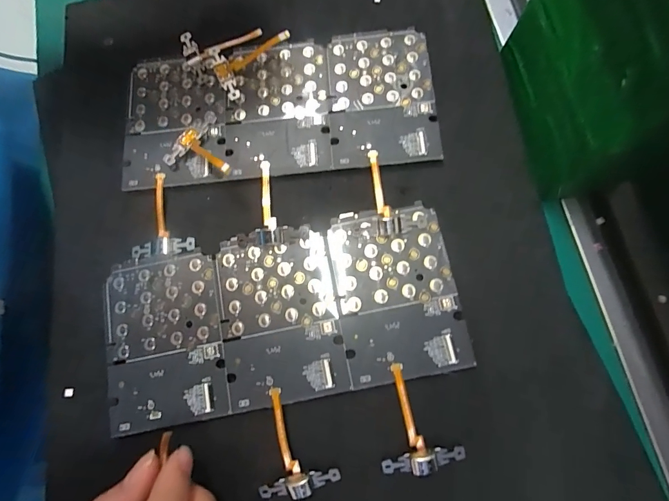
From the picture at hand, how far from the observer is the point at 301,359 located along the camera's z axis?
0.17 m

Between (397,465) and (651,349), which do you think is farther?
(651,349)

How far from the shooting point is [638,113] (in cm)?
13.9

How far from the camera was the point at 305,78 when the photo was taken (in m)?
0.20

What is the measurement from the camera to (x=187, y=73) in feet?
0.69

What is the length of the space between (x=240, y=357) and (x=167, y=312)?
0.140 ft

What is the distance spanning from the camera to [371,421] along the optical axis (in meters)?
0.17

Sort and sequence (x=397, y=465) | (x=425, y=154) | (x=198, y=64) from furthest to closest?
1. (x=198, y=64)
2. (x=425, y=154)
3. (x=397, y=465)

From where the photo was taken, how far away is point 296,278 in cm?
18.1

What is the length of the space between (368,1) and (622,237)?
0.19m

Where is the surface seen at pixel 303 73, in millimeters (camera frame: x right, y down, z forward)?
(-17, -96, 205)

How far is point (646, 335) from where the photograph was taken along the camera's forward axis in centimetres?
19.3

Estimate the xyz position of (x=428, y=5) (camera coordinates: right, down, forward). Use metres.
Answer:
(0.054, -0.140, 0.215)

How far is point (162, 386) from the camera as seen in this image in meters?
0.17

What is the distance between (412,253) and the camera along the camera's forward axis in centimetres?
17.9

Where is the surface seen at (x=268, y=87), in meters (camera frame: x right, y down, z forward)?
(-0.036, -0.089, 0.206)

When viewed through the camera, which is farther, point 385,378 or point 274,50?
point 274,50

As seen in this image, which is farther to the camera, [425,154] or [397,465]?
[425,154]

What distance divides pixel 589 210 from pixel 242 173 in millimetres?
188

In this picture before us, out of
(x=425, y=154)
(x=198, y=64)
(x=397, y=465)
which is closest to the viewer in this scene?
(x=397, y=465)

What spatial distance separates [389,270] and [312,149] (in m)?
0.07

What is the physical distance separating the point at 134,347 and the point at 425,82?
19.6 cm
